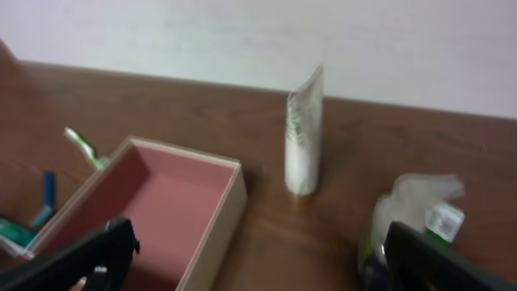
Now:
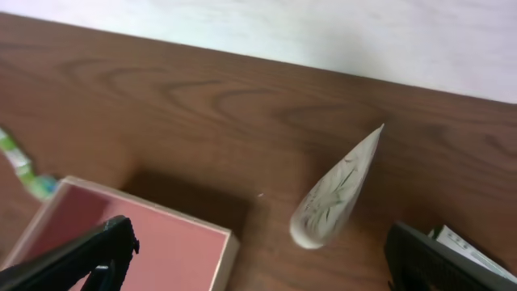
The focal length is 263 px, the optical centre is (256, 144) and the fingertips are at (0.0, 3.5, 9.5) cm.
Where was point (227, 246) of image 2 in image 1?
[235, 180]
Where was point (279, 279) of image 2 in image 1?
[278, 223]
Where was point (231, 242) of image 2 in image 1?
[240, 180]
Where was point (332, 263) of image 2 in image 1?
[319, 212]
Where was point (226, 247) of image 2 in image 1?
[234, 180]
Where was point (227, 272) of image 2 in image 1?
[237, 216]
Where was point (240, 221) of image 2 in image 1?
[249, 186]
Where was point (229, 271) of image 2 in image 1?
[238, 216]
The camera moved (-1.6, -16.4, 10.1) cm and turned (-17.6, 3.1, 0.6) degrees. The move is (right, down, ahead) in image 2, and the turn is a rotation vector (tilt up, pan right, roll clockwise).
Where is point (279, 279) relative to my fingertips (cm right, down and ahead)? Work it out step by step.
In image 1: (278, 223)
Lens distortion: small
Corrected for the turn = (278, 223) rotated by (17.6, -3.1, -0.6) degrees = (263, 140)
Shift in y = 140 - 279 = -139 px
Pixels from centre = 140 - 144 = -4 px
Depth = (focal length · move down - pixels from centre · move ahead) / shift = (263 · (-16.4) - (-4) · 10.1) / (-139) = (-4313.2 - (-40.4)) / (-139) = -4272.8 / (-139) = 30.7 cm
Right of the camera ≈ 2.8 cm
Down from the camera ≈ 15.9 cm
Offset = (right, down, depth) - fingertips = (2.8, 15.9, 30.7) - (0.0, 3.5, 9.5) = (2.8, 12.4, 21.2) cm
Between the fingers? no
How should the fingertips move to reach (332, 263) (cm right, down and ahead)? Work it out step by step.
In image 1: (319, 212)
Lens distortion: small
Corrected for the turn = (319, 212) rotated by (17.6, -3.1, -0.6) degrees = (303, 129)
Shift in y = 129 - 263 = -134 px
Pixels from centre = 129 - 144 = -15 px
Depth = (focal length · move down - pixels from centre · move ahead) / shift = (263 · (-16.4) - (-15) · 10.1) / (-134) = (-4313.2 - (-151.5)) / (-134) = -4161.7 / (-134) = 31.1 cm
Right of the camera ≈ 9.1 cm
Down from the camera ≈ 14.1 cm
Offset = (right, down, depth) - fingertips = (9.1, 14.1, 31.1) - (0.0, 3.5, 9.5) = (9.1, 10.6, 21.6) cm
Between the fingers? no
